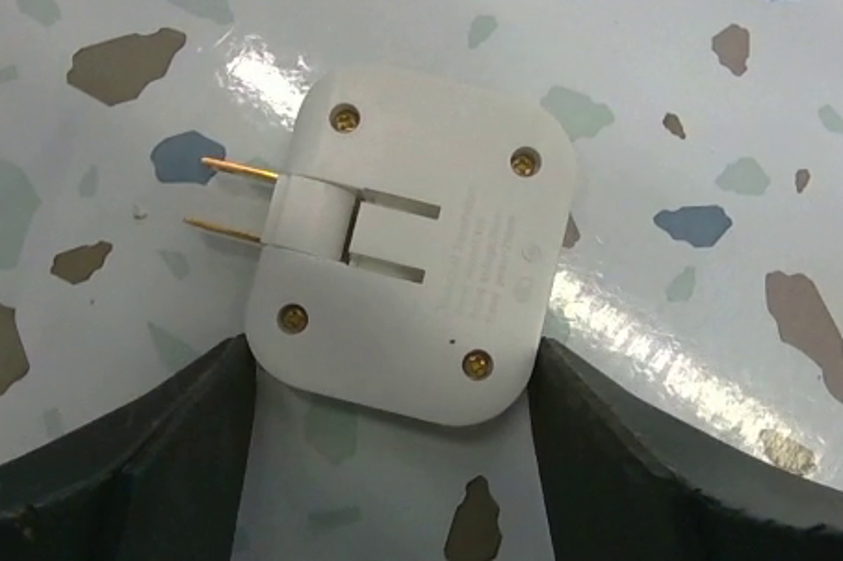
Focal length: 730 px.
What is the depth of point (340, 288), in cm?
13.8
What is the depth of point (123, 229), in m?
0.155
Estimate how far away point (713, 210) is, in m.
0.155
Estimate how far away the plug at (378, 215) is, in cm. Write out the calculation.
Physical size ≈ 6.3 cm
Opposite edges: (334, 396), (414, 73)
Size in the image = √((414 - 334)² + (396 - 73)²) = 333 px
Depth = focal length · physical size / size in the image = 730 · 6.3 / 333 = 13.8 cm
